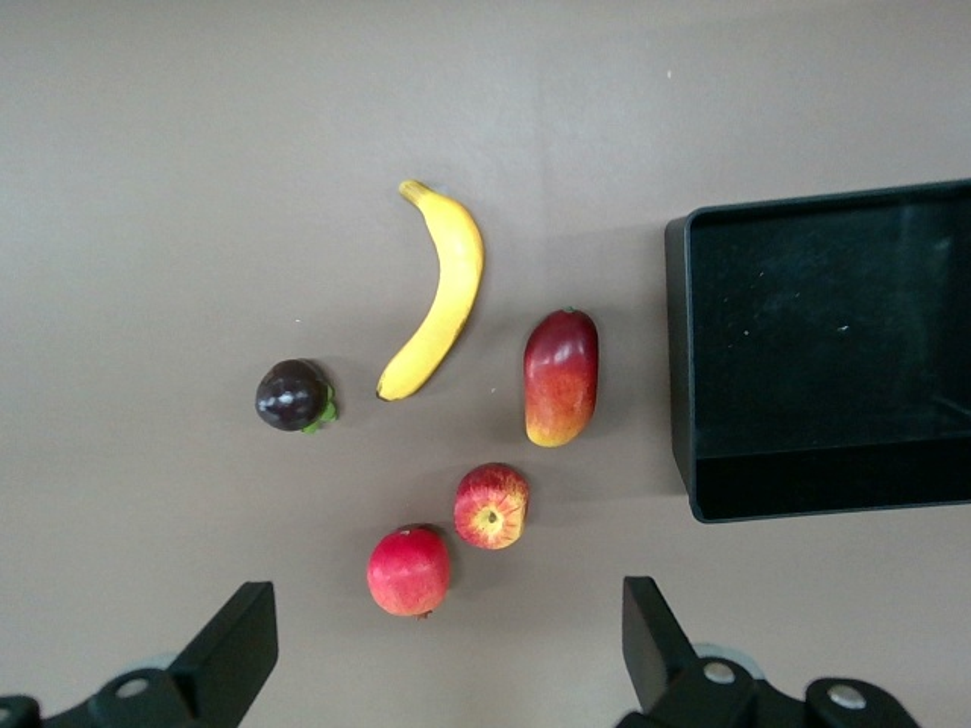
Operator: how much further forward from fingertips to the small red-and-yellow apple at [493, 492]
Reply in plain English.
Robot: In the pointing direction, the distance still to close between the jaws and the small red-and-yellow apple at [493, 492] is 33.9 centimetres.
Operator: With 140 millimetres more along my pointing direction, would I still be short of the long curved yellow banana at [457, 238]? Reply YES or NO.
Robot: YES
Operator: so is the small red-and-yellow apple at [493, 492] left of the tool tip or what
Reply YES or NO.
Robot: NO
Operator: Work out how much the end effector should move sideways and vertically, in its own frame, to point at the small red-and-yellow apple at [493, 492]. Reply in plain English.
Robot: The alignment correction needed for the small red-and-yellow apple at [493, 492] in gripper coordinates is 1.3 centimetres right and 7.3 centimetres down.
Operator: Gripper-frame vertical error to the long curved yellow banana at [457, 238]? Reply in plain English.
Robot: The TCP, moving up or down in the gripper frame to center on the long curved yellow banana at [457, 238], needs to go 14.2 centimetres up.
